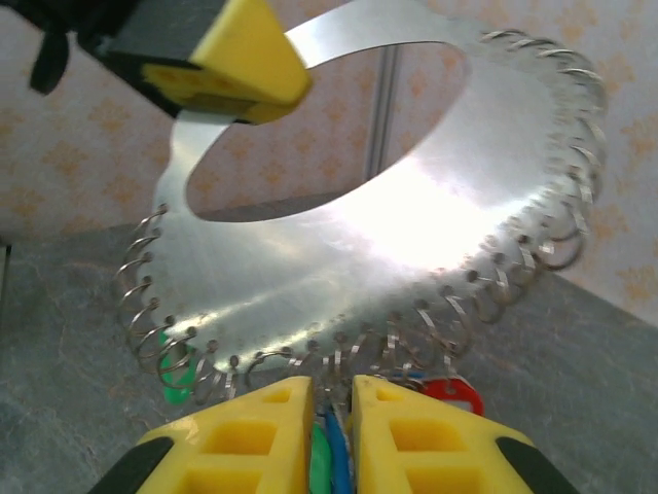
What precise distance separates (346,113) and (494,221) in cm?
78.8

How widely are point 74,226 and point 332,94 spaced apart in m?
0.541

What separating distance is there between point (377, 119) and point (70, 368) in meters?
0.740

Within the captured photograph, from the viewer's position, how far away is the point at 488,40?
0.144 m

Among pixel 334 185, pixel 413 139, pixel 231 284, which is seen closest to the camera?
pixel 231 284

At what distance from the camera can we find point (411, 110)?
85.5cm

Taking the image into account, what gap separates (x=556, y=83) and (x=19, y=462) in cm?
42.0

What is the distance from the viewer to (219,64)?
5.31 inches

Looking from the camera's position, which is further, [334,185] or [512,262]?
[334,185]

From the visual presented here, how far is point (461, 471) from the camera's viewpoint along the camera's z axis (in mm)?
58

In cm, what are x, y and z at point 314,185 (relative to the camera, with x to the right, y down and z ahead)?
(-4.3, -12.9, 90.1)

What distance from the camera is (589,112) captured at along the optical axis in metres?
0.130

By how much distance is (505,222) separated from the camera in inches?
4.99

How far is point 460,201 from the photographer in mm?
132

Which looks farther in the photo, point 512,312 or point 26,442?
point 512,312

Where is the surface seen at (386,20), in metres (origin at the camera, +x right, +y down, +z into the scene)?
(0.020, -0.086, 0.153)

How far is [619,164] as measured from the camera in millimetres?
545
